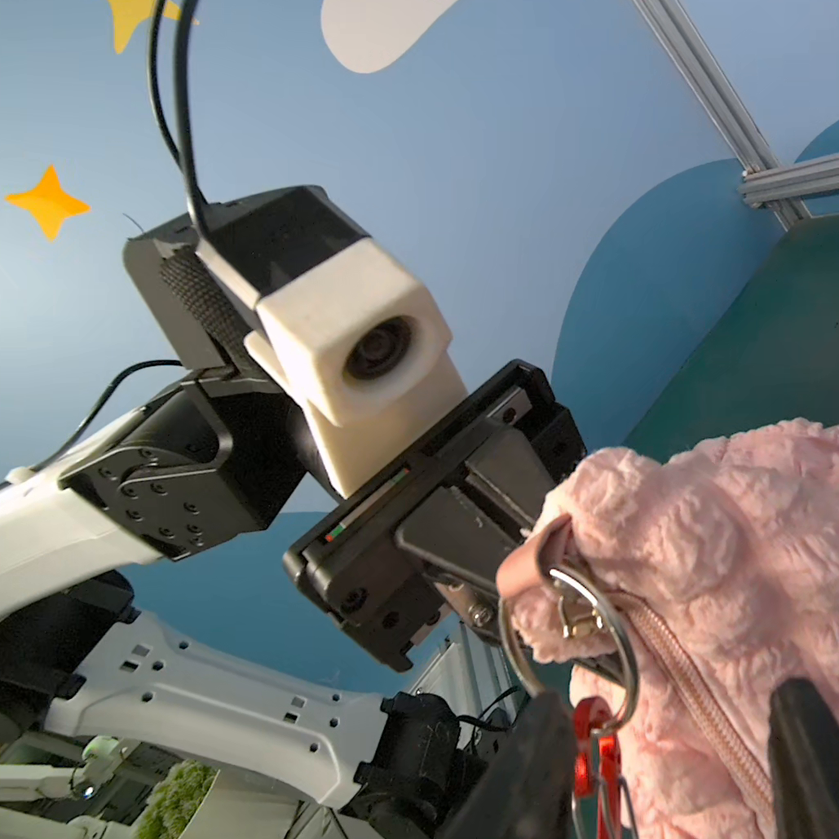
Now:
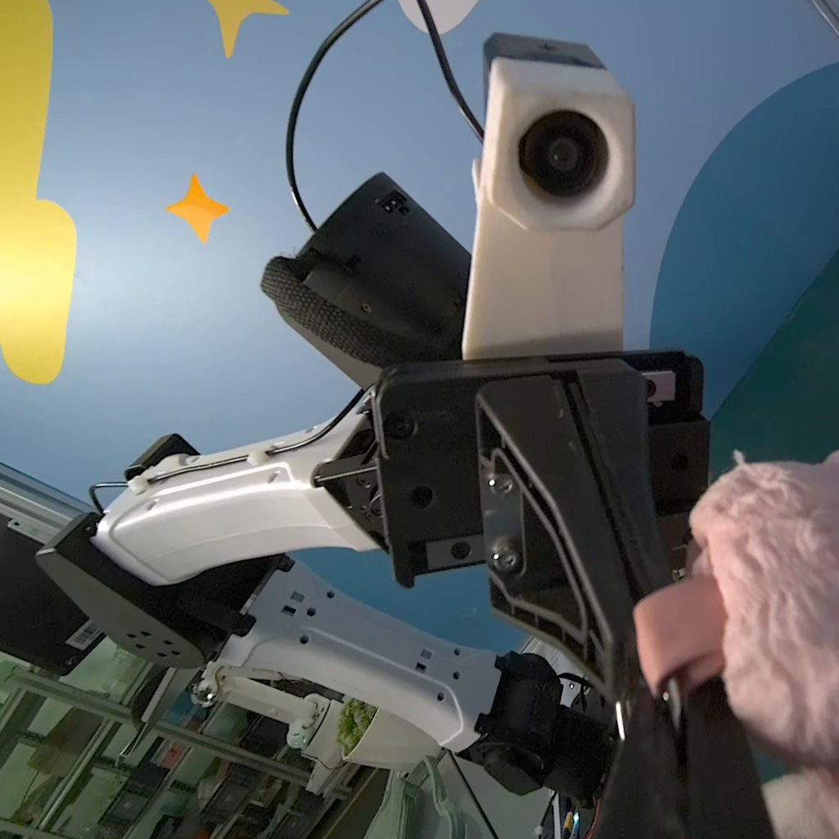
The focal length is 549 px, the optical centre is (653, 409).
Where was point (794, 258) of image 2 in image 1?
[684, 320]
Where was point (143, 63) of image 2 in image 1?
[4, 39]
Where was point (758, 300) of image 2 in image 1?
[652, 355]
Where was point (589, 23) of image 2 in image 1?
[510, 91]
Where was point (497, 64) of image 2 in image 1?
moved
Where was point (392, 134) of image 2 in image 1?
[300, 159]
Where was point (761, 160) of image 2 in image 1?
[659, 232]
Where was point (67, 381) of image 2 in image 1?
out of view
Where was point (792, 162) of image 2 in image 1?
[684, 237]
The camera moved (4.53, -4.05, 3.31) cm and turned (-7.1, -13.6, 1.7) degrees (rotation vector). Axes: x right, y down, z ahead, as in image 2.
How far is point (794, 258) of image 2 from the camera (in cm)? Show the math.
Match in image 1: (684, 320)
Lens distortion: small, but non-square pixels can throw off triangulation
Depth by eye ≈ 76.7 cm
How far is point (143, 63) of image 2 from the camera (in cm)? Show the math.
Match in image 1: (4, 39)
Lens distortion: small, but non-square pixels can throw off triangulation
Depth by eye ≈ 58.1 cm
